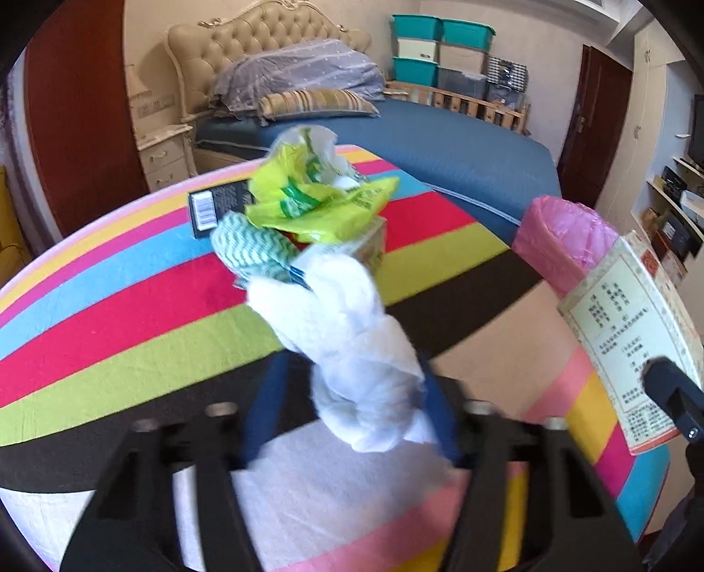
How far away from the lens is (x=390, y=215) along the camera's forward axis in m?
0.242

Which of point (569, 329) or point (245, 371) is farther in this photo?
point (569, 329)

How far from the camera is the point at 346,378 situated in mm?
93

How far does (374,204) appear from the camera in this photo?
0.145m

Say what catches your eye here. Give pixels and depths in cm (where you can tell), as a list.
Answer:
- yellow-green plastic bag [308, 198]: 13.7 cm
- striped multicoloured cloth [111, 316]
- crumpled white tissue [352, 339]: 9.6 cm
- green-white cloth [251, 250]: 15.1 cm
- dark box [215, 206]: 17.8 cm

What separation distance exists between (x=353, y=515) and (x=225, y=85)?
1.696 m

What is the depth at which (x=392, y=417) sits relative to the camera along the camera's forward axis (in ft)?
0.293

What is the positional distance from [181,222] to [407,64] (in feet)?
11.345

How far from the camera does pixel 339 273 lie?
108 mm

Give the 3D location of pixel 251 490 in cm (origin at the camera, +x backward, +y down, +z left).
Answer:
(-9.1, 9.0, 4.5)

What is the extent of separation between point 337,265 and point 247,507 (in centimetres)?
11.6

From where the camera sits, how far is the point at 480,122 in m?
1.444

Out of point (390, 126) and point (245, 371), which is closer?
point (245, 371)

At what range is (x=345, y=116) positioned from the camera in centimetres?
109.4

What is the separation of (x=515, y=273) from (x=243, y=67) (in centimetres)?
161.9

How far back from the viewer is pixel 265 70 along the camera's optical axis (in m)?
1.090

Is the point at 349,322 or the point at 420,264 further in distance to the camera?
the point at 420,264

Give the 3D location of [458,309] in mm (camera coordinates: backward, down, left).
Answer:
(-169, 12, -71)
